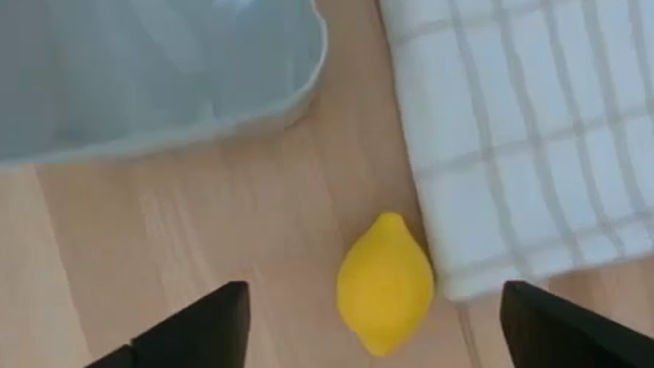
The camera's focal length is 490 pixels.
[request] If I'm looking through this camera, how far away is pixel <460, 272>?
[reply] Roughly 22.5 cm.
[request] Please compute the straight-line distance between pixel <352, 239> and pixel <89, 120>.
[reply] Roughly 14.2 cm.
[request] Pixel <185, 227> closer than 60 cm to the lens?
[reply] Yes.
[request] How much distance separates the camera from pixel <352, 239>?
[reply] Roughly 23.8 cm.
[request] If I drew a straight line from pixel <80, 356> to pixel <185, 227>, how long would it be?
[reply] Roughly 8.6 cm.
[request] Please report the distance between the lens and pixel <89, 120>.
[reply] Roughly 24.4 cm.
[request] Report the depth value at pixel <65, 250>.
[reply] Roughly 24.4 cm.
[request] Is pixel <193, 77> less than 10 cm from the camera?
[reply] No.
